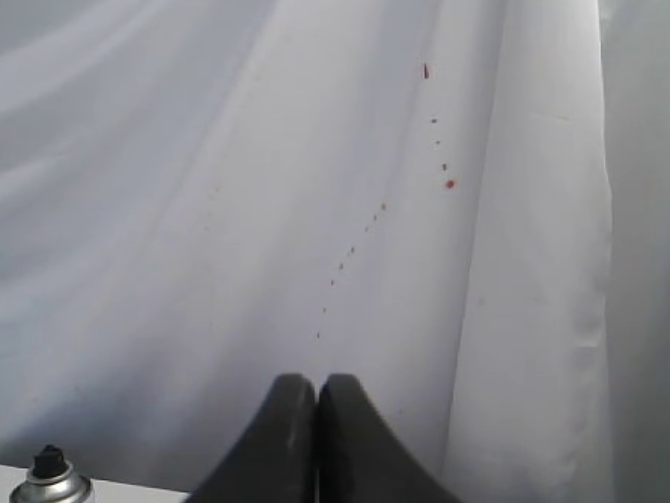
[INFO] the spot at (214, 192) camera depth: 0.818 meters
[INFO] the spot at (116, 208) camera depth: 0.860 meters
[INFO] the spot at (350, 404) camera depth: 0.104 meters
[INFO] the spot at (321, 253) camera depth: 0.811 meters
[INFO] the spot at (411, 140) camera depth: 0.758 meters
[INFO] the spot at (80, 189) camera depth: 0.864 meters
